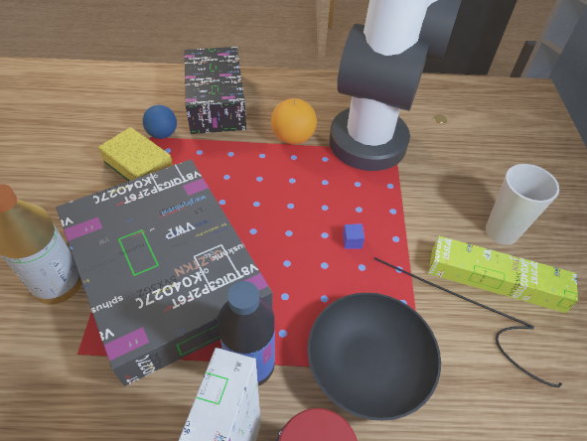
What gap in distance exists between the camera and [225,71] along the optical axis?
86.2 cm

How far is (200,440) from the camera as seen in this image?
0.360 metres

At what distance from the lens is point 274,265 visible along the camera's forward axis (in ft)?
2.249

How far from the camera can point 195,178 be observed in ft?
2.319

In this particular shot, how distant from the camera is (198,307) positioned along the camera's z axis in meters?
0.579

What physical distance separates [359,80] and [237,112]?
23.3 cm

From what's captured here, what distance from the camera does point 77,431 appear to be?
545mm

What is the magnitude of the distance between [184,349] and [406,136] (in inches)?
19.41

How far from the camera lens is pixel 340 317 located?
618 mm

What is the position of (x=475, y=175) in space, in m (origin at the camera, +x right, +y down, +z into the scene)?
(0.306, -0.076, 0.810)

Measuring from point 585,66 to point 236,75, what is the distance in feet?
2.074

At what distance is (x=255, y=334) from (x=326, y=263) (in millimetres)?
233

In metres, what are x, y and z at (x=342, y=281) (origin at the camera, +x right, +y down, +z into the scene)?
(0.068, 0.085, 0.673)

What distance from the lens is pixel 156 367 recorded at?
1.902ft

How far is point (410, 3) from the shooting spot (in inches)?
24.57

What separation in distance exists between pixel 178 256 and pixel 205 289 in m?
0.062

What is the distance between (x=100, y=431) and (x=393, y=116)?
0.589 meters

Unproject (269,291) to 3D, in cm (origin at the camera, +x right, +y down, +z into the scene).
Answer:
(-2.9, 8.8, 59.5)
